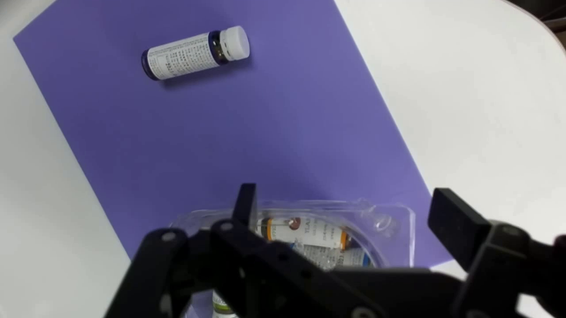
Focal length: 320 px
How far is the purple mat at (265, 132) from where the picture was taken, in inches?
10.0 inches from the camera.
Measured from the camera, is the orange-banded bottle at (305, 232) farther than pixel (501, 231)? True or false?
True
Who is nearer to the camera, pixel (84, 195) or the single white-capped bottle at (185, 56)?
The single white-capped bottle at (185, 56), it seems.
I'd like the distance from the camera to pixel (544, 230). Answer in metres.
It's about 0.217 metres away.
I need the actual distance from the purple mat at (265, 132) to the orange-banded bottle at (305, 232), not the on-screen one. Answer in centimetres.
Somewhere around 8.2 centimetres.
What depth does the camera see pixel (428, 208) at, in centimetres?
The camera is 23.3 centimetres from pixel (428, 208).
